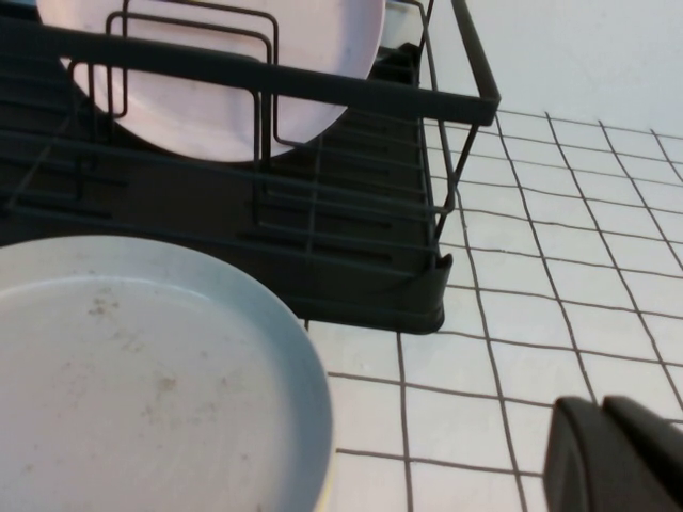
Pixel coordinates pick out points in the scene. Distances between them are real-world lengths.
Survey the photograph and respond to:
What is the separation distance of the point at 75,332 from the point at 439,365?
0.523 feet

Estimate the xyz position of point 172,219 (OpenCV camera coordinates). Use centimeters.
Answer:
(-8.2, -2.3, 33.2)

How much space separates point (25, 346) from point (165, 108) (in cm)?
17.1

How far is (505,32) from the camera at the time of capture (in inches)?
18.95

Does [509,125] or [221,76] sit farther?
[509,125]

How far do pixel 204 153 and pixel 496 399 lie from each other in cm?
21.0

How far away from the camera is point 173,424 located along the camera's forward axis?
24.7 centimetres

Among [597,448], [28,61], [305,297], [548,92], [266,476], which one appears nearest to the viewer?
[597,448]

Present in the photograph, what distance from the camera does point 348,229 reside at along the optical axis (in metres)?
0.350

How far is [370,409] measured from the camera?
0.896ft

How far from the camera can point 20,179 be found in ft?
1.094

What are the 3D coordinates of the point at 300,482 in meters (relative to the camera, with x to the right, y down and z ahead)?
(-0.012, 0.078, 0.230)

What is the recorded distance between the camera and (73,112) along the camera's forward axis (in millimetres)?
355

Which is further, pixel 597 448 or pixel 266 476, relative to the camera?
pixel 266 476

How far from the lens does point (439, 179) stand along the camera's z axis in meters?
0.415

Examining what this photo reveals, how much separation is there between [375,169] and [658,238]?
18.5 centimetres

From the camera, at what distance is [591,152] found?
0.481 meters

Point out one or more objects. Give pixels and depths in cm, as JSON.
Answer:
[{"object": "dish rack", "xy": [352, 277], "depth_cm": 29.7}, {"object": "table", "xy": [555, 321], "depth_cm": 33.6}, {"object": "plate", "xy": [140, 373], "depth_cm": 26.0}]
